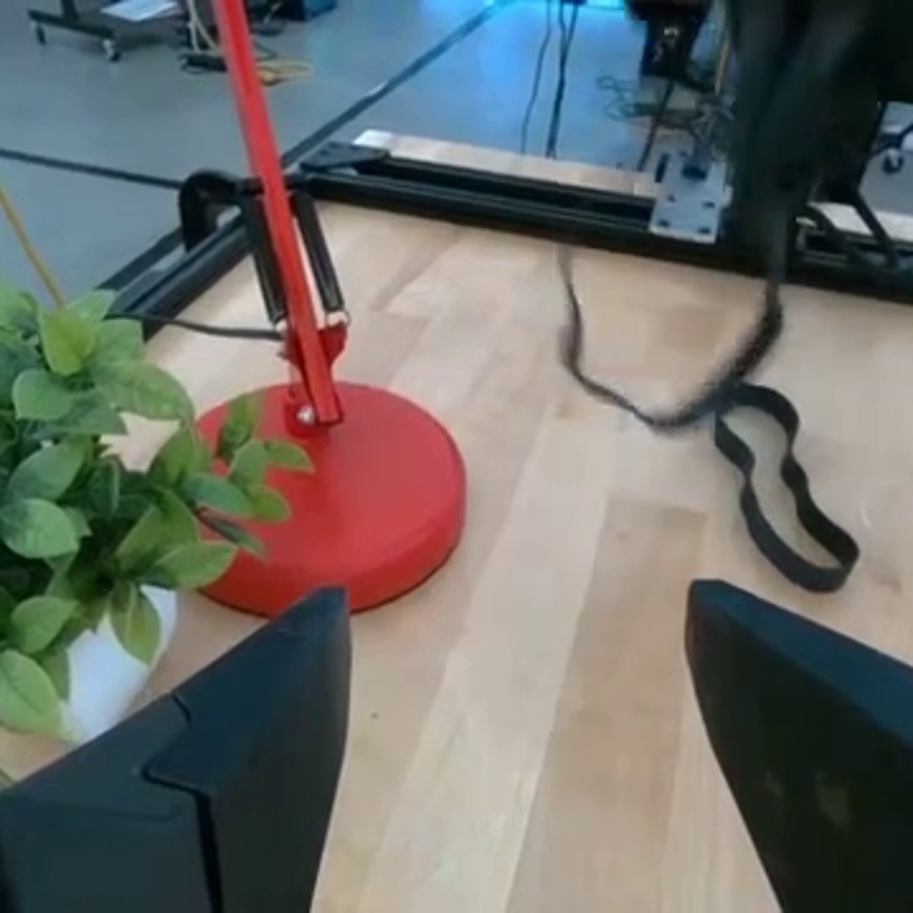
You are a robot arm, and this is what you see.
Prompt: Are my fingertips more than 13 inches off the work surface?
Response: no

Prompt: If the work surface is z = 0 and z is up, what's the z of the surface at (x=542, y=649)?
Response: around 0.0 inches

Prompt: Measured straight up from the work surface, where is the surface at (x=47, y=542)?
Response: around 5.1 inches

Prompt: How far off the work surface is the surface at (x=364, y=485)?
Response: around 1.0 inches

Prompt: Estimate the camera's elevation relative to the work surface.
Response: around 11.1 inches

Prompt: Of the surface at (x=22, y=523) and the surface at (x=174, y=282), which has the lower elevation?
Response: the surface at (x=174, y=282)

